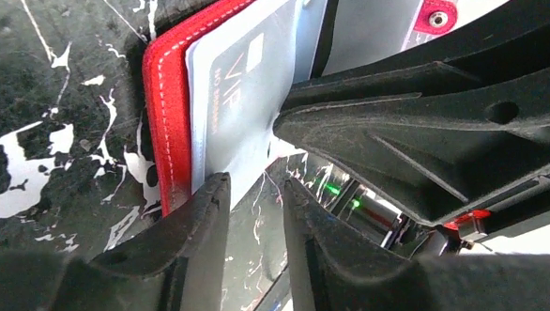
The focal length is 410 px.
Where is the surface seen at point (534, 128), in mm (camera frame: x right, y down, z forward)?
(81, -9, 129)

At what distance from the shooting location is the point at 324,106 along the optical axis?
0.157 metres

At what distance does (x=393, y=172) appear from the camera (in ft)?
0.570

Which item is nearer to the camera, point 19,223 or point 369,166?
point 19,223

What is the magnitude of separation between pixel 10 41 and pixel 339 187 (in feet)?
1.298

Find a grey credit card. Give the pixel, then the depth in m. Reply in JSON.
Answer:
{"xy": [241, 92], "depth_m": 0.134}

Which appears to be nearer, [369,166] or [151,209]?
[151,209]

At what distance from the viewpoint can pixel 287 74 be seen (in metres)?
0.160

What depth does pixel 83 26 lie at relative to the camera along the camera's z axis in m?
0.080

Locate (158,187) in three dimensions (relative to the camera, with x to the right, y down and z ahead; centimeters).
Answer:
(-3.9, 1.1, 13.5)

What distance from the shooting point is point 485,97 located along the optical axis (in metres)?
0.131

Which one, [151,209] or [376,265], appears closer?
[376,265]

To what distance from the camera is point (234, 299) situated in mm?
302

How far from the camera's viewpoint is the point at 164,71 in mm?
98

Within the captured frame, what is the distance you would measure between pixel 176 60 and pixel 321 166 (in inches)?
9.30

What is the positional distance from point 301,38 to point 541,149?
0.299 feet

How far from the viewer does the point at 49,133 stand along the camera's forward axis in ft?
0.283

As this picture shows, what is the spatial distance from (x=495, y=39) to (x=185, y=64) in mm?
110
